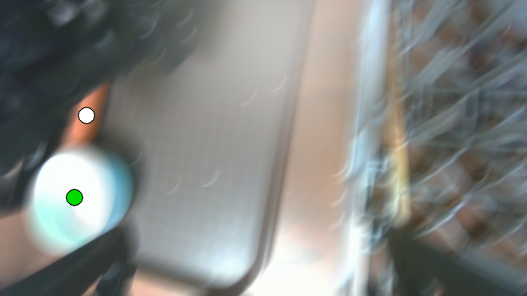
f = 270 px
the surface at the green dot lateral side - left
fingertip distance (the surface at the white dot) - 360 mm
